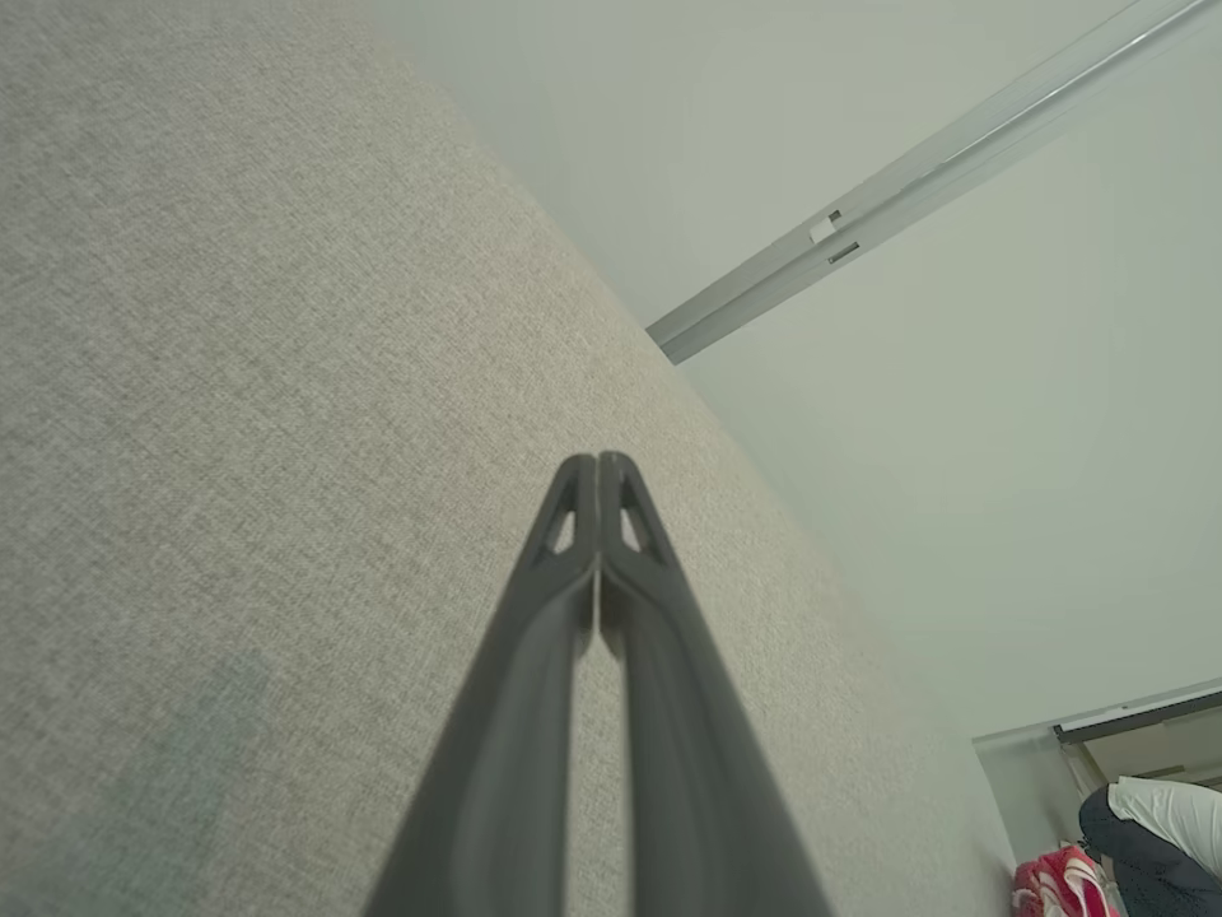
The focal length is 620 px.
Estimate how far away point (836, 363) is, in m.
0.771
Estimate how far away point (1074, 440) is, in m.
0.758
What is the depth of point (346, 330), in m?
0.208
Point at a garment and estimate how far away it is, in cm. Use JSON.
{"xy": [1057, 885], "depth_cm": 43.8}
